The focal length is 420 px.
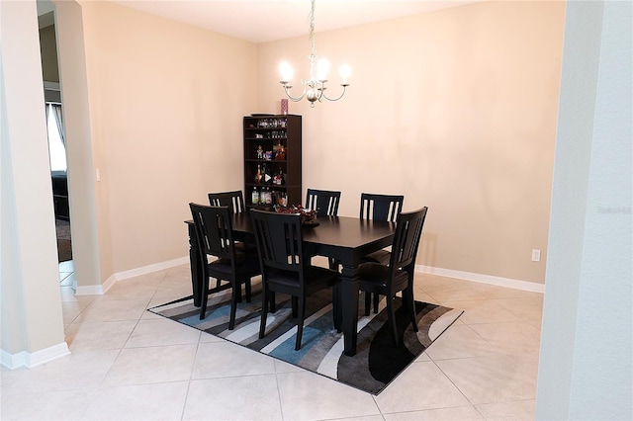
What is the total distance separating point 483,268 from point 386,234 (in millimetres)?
1841

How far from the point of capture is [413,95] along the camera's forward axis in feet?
14.9

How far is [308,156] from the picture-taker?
5.46m

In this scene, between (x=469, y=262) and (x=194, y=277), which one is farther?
(x=469, y=262)

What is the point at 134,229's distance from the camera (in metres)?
4.51

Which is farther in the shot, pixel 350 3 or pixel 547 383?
pixel 350 3

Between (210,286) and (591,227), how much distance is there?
3779 millimetres

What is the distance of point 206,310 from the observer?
3.53 m

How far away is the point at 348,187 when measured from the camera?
5.15 metres

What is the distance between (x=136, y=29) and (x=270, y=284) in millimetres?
3226

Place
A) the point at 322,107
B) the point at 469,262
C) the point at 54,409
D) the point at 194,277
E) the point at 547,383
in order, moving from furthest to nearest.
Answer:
the point at 322,107, the point at 469,262, the point at 194,277, the point at 54,409, the point at 547,383

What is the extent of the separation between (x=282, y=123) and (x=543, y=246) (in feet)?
10.8

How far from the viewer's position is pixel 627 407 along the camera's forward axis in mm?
822

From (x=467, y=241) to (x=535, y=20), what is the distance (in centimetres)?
220

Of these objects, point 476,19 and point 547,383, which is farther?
point 476,19

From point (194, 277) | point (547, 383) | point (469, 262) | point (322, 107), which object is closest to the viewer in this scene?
point (547, 383)

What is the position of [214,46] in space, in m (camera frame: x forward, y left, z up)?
(5.17, 1.27, 2.03)

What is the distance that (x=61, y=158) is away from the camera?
802cm

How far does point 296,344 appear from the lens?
283cm

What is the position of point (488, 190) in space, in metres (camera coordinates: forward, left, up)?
(4.21, -1.74, 0.21)

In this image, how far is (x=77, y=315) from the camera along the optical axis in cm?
341

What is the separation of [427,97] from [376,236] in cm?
218

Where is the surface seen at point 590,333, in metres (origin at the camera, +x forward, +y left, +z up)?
(0.83, -0.55, -0.25)
